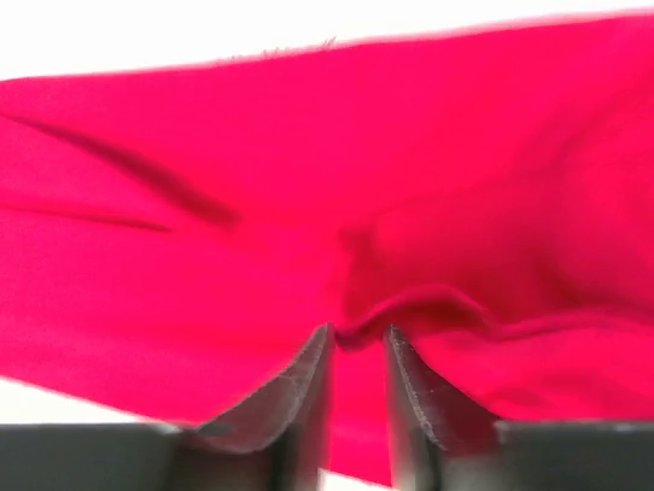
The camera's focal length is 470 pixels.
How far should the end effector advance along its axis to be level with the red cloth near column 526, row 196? Something like 6.6 cm.
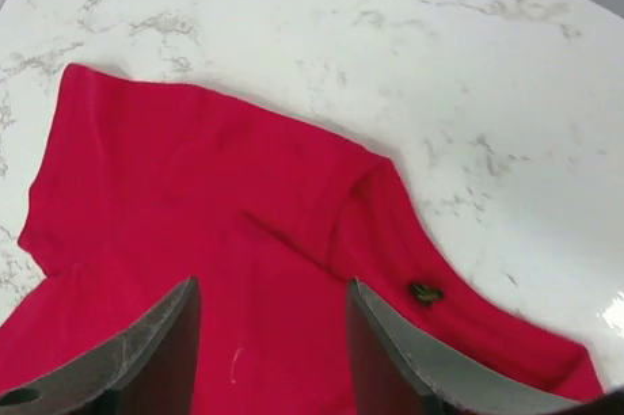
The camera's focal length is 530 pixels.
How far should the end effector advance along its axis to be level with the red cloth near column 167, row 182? Something like 19.3 cm.
